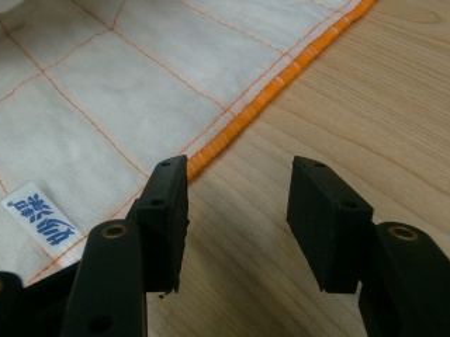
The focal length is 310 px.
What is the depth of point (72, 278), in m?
0.068
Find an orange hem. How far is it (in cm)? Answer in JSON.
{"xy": [263, 94], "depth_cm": 14.5}
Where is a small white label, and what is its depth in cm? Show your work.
Position in the image: (42, 219)
Opposite edges: (28, 231), (55, 205)
Apparent span = sqrt((55 - 28)^2 + (231 - 205)^2) = 37 px
Physical span ≈ 1.4 cm
Depth = focal length * physical span / apparent span = 310 * 1.4 / 37 = 11.7 cm
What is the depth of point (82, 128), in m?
0.143
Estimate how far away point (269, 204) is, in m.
0.121
